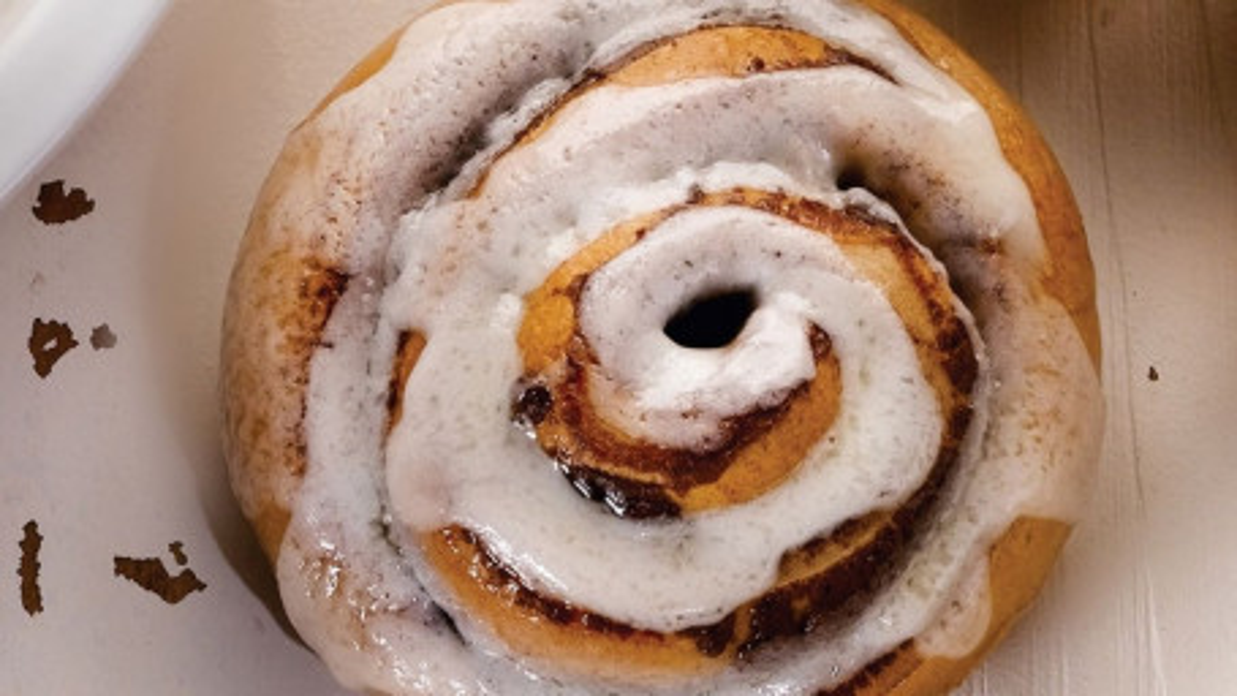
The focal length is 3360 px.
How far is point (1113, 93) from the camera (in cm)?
43.4
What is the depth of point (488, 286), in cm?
36.7
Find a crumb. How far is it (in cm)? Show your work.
Position in the image: (31, 569)
Endpoints: (31, 520), (31, 615)
Size in pixels = 615 - 520 = 95 px
True size: about 1.1 cm
Distance from the camera = focal length * true size / size in pixels = 3360 * 1.1 / 95 = 38.9 cm
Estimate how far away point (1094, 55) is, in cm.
43.5
